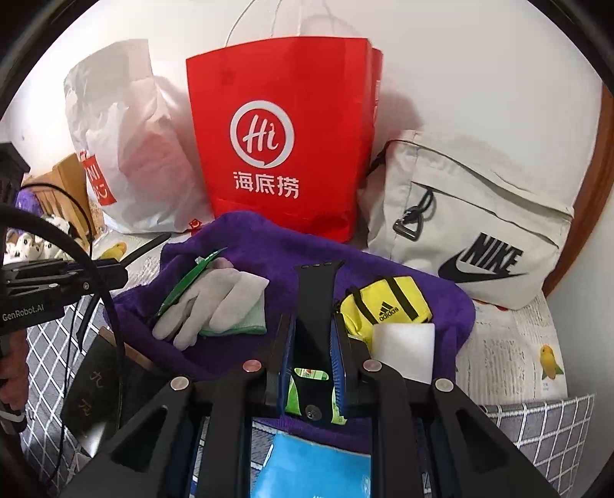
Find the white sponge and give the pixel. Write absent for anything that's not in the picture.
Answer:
(403, 344)
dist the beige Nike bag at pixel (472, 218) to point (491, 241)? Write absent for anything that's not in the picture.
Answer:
Around 4.0 cm
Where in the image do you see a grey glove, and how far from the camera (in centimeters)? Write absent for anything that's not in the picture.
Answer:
(218, 298), 22.5 cm
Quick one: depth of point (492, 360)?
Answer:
Around 21.1 cm
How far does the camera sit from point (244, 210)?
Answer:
Around 32.5 cm
